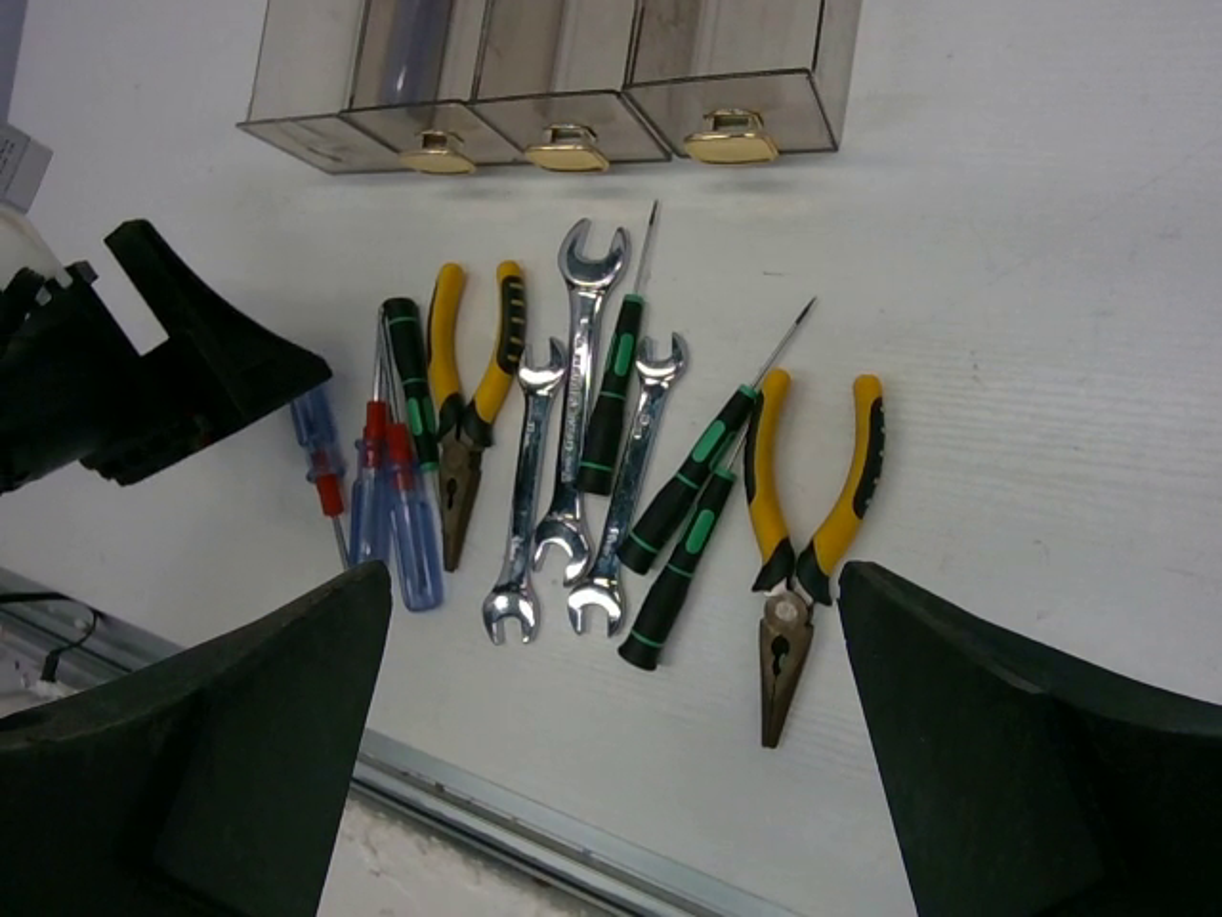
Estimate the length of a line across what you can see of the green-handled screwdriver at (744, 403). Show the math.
Real span ≈ 14.6 cm
Edges: (627, 567), (816, 303)
Span in the image = √((816 - 627)² + (567 - 303)²) = 325 px
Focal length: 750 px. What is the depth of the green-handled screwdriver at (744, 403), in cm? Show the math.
Distance from the camera = focal length · real span / span in the image = 750 · 14.6 / 325 = 33.7 cm
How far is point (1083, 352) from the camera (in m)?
0.286
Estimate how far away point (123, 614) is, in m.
0.525
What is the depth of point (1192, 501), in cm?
26.8
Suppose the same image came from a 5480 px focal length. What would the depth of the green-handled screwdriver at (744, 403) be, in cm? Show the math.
Distance from the camera = focal length · real span / span in the image = 5480 · 14.6 / 325 = 246.2 cm
